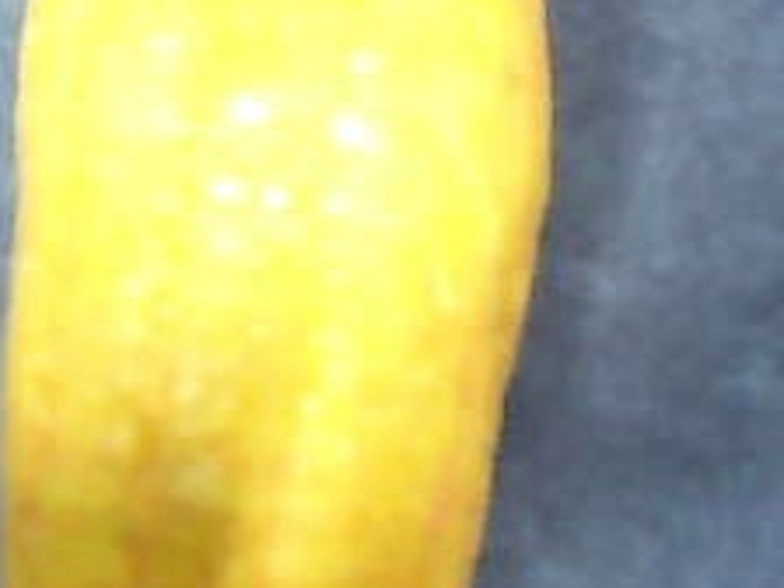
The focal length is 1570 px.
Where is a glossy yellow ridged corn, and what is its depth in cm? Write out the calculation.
Location: (285, 19)
Edge pixels: (0, 476), (486, 505)
Span in the image = sqrt((486 - 0)^2 + (505 - 476)^2) = 487 px
Physical span: about 3.5 cm
Depth = focal length * physical span / span in the image = 1570 * 3.5 / 487 = 11.3 cm
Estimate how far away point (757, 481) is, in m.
0.142
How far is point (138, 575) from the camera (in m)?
0.107
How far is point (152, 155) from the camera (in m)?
0.107
